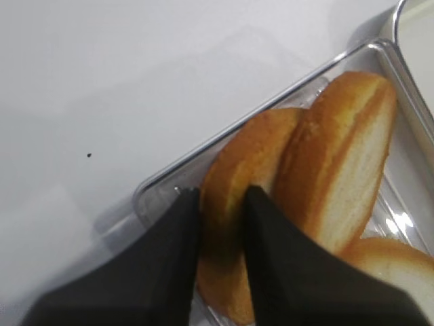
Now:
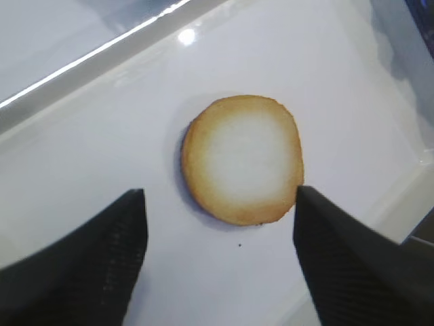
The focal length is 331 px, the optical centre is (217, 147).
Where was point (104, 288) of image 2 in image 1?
on the gripper
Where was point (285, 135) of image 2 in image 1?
out of view
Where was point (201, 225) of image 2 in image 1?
out of view
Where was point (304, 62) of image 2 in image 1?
out of view
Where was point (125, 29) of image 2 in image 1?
out of view
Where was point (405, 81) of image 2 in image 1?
out of view
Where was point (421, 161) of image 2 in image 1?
out of view
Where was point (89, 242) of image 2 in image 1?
on the gripper
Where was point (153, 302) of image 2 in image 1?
out of view
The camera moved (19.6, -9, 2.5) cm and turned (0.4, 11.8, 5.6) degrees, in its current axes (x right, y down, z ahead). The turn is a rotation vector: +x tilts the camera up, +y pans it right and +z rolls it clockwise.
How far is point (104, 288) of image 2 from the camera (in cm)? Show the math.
Same point in image 1: it moves with the camera, so can't triangulate
Depth by eye ≈ 8.3 cm
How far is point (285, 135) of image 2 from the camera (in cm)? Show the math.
Same point in image 1: out of view, so can't triangulate
Depth by eye ≈ 25.4 cm
